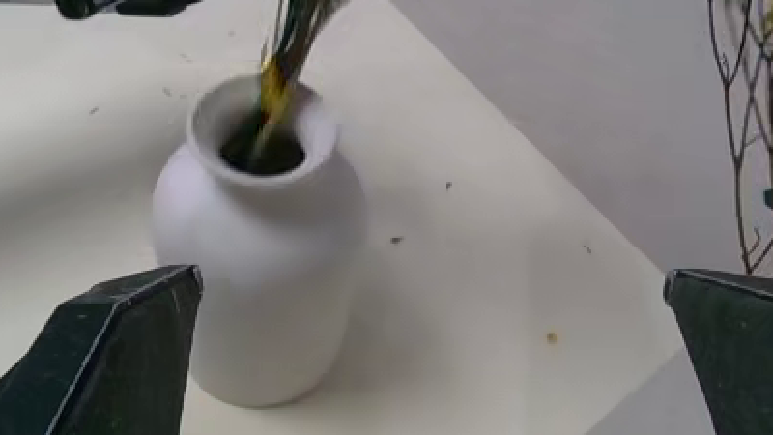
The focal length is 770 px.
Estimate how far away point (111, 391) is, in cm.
7.1
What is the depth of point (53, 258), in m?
0.359
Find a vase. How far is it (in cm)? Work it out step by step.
Pixel: (275, 240)
Endpoints: (155, 242), (364, 242)
Apparent size = 364 - 155 = 209 px
Real size ≈ 7.1 cm
Distance from the camera = focal length × real size / apparent size = 770 × 7.1 / 209 = 26.2 cm
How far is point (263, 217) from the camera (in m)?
0.245
